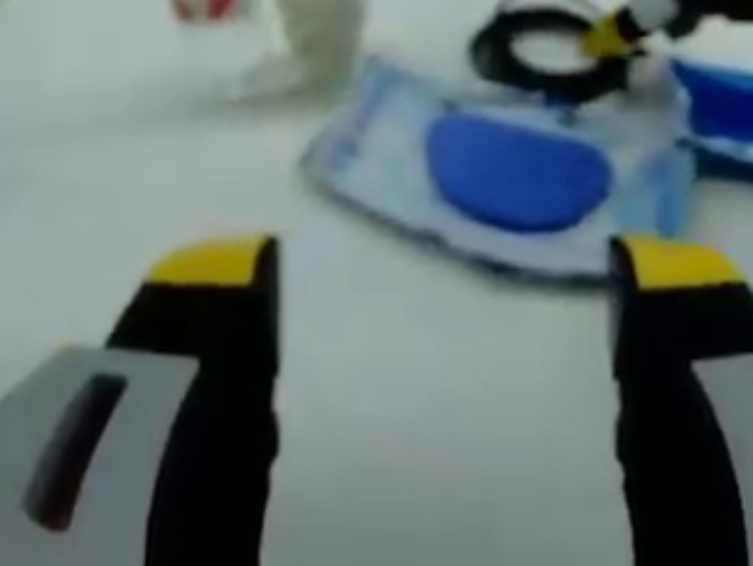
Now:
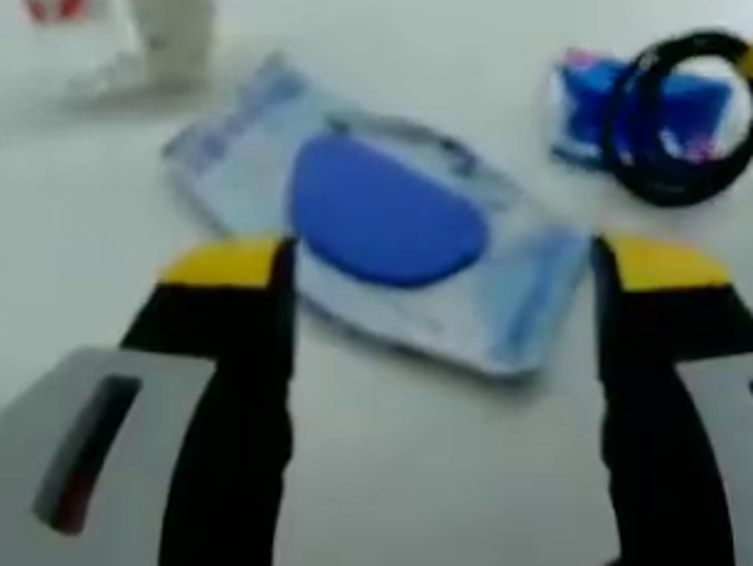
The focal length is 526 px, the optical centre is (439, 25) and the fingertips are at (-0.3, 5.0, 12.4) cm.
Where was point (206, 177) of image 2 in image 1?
[350, 172]
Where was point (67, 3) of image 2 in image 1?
[218, 5]
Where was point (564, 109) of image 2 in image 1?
[684, 105]
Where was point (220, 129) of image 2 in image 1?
[351, 127]
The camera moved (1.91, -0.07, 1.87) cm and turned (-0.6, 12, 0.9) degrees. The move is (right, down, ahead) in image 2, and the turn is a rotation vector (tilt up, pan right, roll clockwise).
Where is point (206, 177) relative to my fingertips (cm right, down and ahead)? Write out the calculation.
Match in image 1: (350, 172)
Lens distortion: too large to triangulate
Depth ≈ 24.0 cm
Right of the camera ≈ -11.8 cm
Down from the camera ≈ 7.7 cm
From the fingertips = (right, down, depth) - fingertips = (-11.8, 7.7, 24.0) - (-0.3, 5.0, 12.4) = (-11.5, 2.7, 11.6) cm
Would the fingertips close on that exact spot? no
